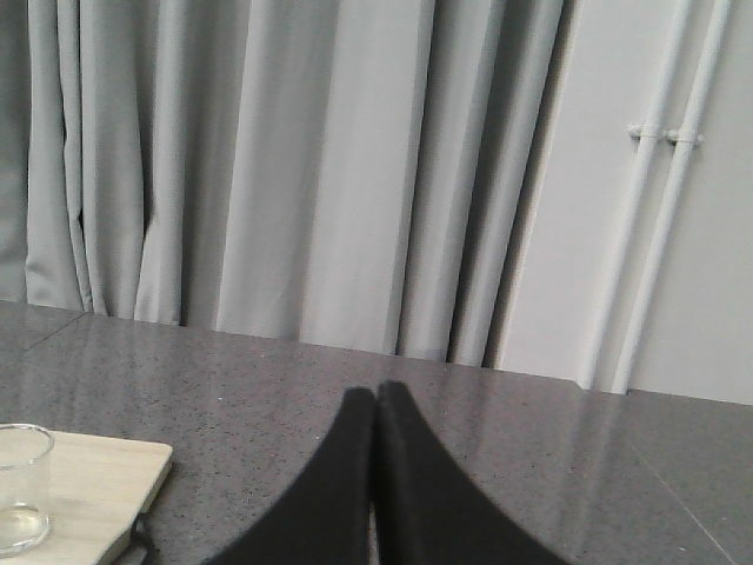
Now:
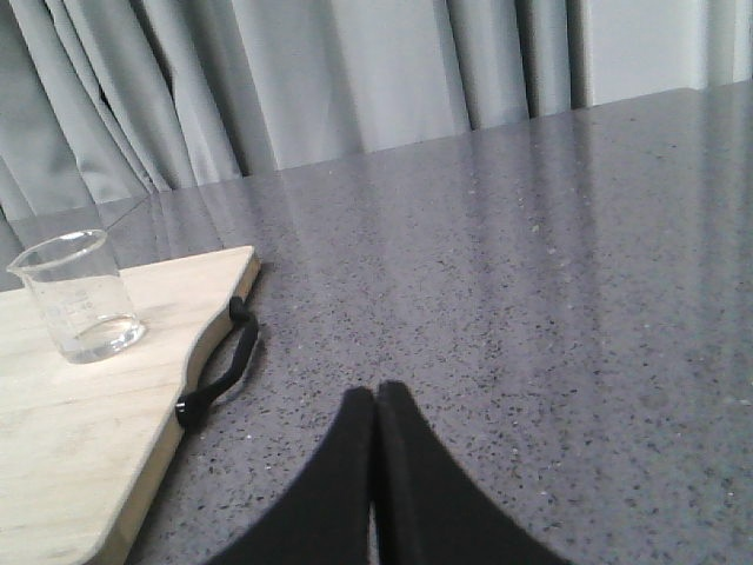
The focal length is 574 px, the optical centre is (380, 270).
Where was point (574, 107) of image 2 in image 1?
[484, 366]
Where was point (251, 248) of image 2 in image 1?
[169, 449]
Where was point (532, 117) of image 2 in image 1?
[448, 361]
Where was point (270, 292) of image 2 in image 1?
[172, 506]
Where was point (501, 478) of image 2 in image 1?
out of view
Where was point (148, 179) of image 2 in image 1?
[89, 298]
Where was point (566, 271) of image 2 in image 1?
out of view
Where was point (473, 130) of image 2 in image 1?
[397, 355]
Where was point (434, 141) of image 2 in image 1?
[362, 354]
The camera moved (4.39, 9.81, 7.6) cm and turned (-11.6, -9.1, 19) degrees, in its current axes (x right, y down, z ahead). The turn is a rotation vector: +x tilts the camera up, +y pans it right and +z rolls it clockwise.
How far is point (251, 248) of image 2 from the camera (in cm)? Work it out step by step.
Same point in image 1: (169, 449)
Lens distortion: small
Without the rotation = (169, 449) rotated by (11.6, 9.1, -19) degrees = (319, 364)
Parallax in y = 364 - 248 = 116 px
Pixels from centre = 364 - 270 = 94 px
Depth = (focal length * move down - pixels from centre * move ahead) / parallax = (574 * 9.81 - 94 * 7.6) / 116 = (5630.94 - 714.4) / 116 = 4916.54 / 116 = 42.4 cm
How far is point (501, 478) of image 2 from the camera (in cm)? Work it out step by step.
Same point in image 1: out of view, so can't triangulate
Estimated depth: about 20.9 cm
